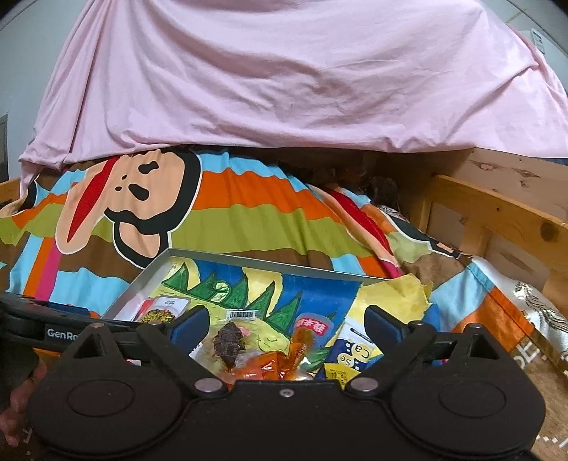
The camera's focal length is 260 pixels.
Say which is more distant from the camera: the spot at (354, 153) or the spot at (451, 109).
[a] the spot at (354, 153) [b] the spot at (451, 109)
[a] the spot at (354, 153)
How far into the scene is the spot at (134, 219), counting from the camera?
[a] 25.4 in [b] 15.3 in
[b] 15.3 in
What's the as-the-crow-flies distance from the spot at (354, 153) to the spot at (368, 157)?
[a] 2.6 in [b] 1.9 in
[a] 2.6 in
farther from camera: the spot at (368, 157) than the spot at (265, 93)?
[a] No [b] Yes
[b] Yes
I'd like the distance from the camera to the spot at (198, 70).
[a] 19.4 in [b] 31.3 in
[a] 19.4 in
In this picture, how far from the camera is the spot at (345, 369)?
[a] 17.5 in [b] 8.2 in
[b] 8.2 in
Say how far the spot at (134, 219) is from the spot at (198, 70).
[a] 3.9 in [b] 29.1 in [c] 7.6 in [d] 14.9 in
[d] 14.9 in
